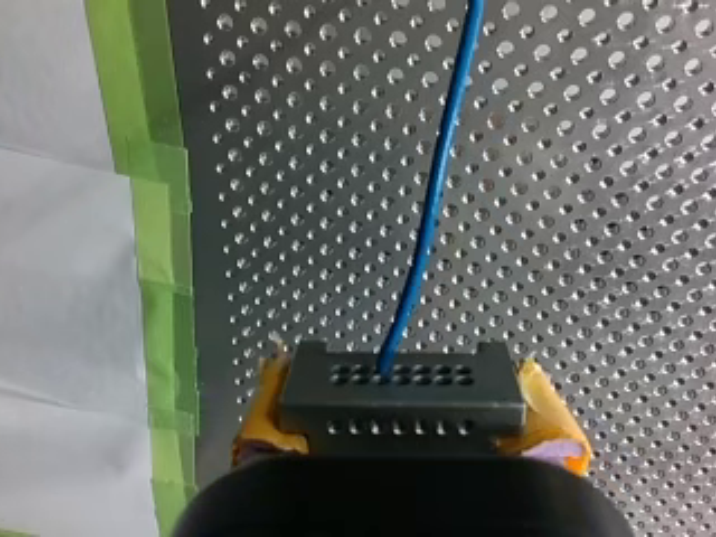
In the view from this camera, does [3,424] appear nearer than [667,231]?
No

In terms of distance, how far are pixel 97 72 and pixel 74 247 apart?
0.452 ft

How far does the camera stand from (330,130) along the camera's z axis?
0.415 meters

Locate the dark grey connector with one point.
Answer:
[403, 388]

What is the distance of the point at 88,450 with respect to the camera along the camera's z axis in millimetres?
621

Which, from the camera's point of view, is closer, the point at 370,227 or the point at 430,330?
the point at 370,227

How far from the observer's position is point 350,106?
40.5 centimetres

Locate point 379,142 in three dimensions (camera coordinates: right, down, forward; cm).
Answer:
(1.3, -7.7, 41.3)

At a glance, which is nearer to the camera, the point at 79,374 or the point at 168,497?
the point at 79,374

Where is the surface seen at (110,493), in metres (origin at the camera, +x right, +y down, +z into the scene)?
(-0.233, 0.212, 0.645)

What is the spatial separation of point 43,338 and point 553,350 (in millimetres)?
406

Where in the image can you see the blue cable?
(432,202)

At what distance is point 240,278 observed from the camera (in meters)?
0.485

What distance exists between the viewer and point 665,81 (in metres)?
0.366

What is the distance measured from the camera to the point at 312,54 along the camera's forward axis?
1.294ft

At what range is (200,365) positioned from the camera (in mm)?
536

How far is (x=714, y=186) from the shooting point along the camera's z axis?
1.269ft

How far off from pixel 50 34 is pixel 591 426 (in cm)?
44.9

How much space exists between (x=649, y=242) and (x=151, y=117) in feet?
1.054
